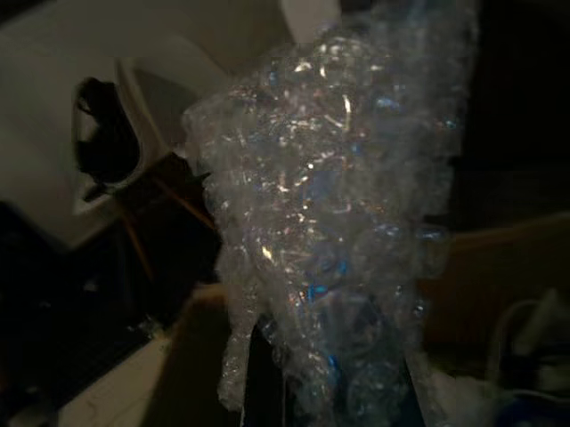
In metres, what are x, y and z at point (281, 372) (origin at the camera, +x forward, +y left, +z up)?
(0.071, 0.001, -0.032)

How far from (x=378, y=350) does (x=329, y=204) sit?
33mm

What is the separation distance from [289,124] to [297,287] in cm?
4.0

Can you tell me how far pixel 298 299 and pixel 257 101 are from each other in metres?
0.051

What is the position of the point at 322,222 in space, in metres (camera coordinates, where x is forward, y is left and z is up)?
(0.082, -0.009, -0.003)

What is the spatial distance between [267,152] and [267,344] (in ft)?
0.148

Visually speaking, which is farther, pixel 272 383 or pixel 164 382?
pixel 164 382

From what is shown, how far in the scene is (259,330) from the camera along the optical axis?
0.256 ft

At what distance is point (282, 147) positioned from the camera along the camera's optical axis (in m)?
0.090

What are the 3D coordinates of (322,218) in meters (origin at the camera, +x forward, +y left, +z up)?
(0.082, -0.009, -0.002)

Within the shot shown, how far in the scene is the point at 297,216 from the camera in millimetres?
84

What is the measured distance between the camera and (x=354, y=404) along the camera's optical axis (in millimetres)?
67

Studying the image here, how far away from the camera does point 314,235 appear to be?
8.1cm

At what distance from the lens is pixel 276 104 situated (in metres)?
0.091

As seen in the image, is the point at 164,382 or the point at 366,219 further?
the point at 164,382

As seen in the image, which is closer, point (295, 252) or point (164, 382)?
point (295, 252)

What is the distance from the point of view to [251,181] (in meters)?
0.091

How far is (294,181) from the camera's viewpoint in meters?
0.087

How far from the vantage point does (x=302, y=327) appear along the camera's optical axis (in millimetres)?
72

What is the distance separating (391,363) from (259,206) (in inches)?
1.77
